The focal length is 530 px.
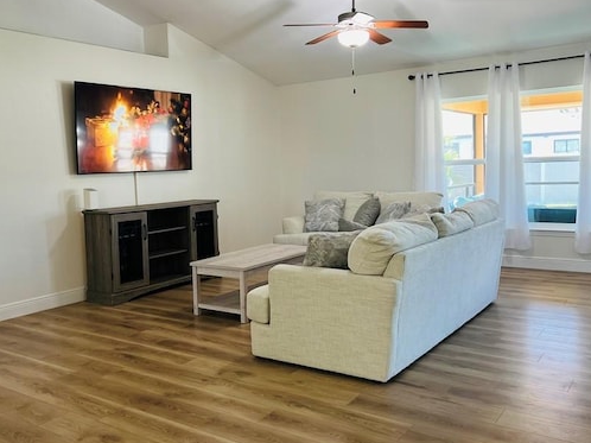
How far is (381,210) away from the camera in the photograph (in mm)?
6052

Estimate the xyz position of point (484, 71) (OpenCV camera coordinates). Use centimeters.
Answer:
(223, -176, 628)

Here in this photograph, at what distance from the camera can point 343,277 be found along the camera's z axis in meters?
3.09

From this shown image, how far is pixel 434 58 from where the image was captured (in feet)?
20.9

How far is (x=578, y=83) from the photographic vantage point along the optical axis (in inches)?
227

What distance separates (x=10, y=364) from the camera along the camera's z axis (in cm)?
351

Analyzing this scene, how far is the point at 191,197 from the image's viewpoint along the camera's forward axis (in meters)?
6.40

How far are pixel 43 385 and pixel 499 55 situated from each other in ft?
18.5

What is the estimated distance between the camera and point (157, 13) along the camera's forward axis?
569 centimetres

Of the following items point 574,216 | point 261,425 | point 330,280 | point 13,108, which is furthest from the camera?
point 574,216

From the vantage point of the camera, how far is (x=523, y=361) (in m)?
3.36

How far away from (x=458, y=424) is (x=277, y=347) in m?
1.20

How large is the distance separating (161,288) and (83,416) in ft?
9.13

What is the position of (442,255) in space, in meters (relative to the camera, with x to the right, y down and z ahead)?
(0.93, 0.22, 3.42)

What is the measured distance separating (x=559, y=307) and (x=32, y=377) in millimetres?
4044

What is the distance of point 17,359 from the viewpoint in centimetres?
360

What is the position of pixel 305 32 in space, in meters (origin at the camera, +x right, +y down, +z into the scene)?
(0.11, -2.14, 5.99)

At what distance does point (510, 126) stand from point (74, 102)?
4.66 m

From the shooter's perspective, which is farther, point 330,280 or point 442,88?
point 442,88

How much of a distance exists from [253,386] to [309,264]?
31.2 inches

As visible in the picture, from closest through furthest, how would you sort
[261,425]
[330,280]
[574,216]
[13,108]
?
1. [261,425]
2. [330,280]
3. [13,108]
4. [574,216]

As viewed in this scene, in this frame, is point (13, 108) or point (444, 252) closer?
point (444, 252)

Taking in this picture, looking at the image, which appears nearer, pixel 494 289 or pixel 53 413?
pixel 53 413
